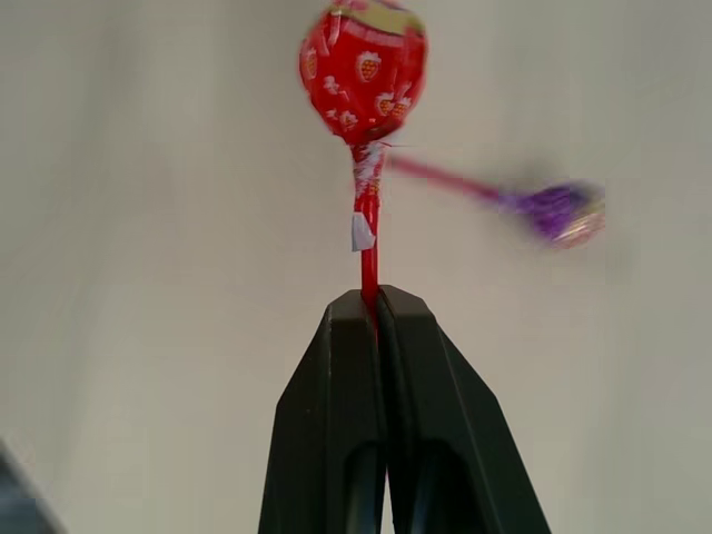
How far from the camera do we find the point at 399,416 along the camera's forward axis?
2.53 inches

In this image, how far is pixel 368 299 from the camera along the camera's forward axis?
9.3 centimetres

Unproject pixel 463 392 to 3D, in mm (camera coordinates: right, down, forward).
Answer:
(17, 19, 66)

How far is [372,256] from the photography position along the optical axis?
0.099 metres

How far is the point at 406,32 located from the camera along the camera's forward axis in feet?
0.311

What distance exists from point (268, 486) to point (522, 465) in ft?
0.114

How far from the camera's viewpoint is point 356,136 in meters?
0.098

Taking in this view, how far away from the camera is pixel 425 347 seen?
7.1 centimetres

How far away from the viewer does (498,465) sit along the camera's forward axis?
5.8 cm

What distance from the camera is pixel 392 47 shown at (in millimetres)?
94

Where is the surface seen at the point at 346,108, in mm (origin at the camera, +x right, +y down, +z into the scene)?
(-1, -35, 96)

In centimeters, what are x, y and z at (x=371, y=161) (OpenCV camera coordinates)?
(0.5, -2.4, 10.0)

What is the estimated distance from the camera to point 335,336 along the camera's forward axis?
7.3 cm
